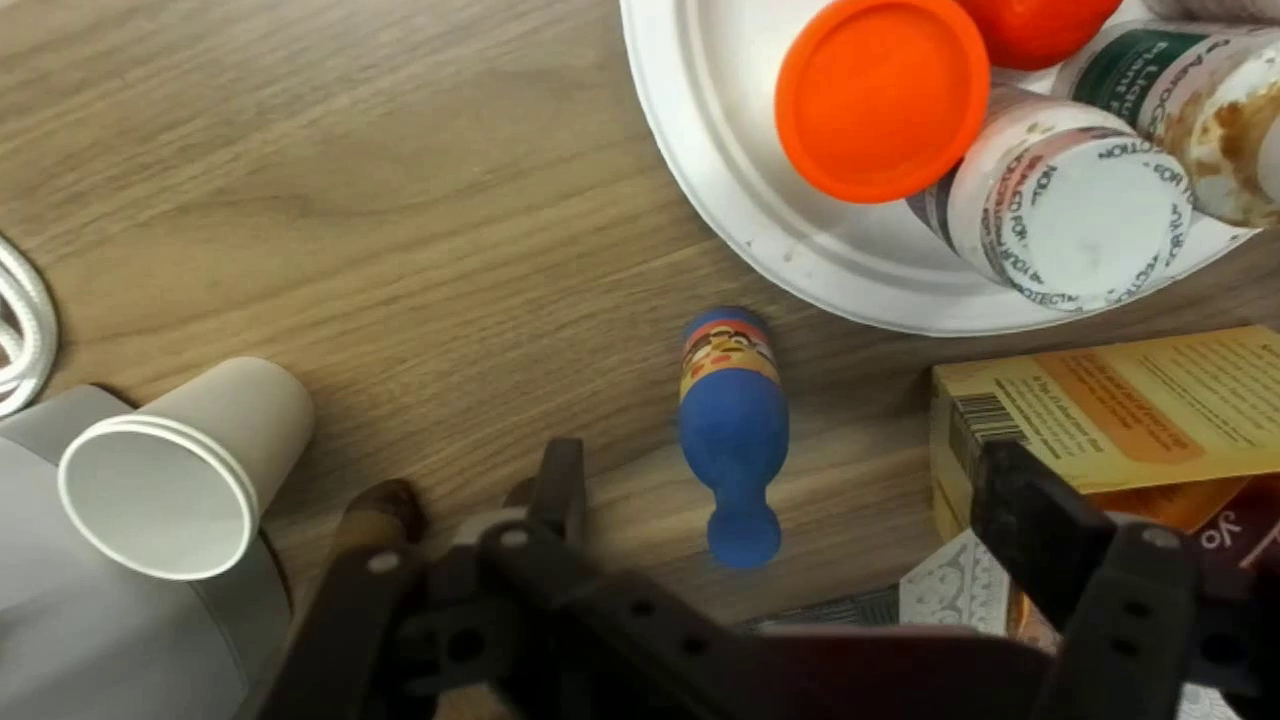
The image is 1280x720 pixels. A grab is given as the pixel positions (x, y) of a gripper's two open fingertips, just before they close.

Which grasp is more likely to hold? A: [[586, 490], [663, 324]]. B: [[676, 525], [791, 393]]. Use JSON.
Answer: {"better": "B", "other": "misses"}

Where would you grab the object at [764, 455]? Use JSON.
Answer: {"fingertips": [[655, 458], [818, 446]]}

